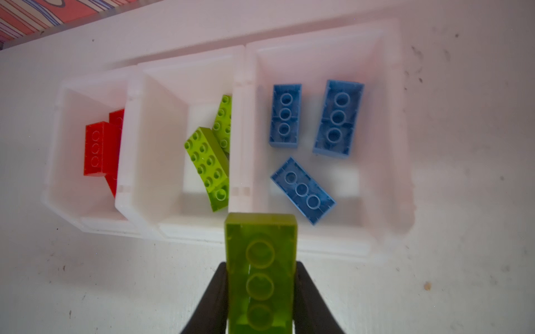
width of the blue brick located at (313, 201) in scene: 3.1 cm
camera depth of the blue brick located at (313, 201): 19.2 cm
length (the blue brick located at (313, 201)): 6.3 cm
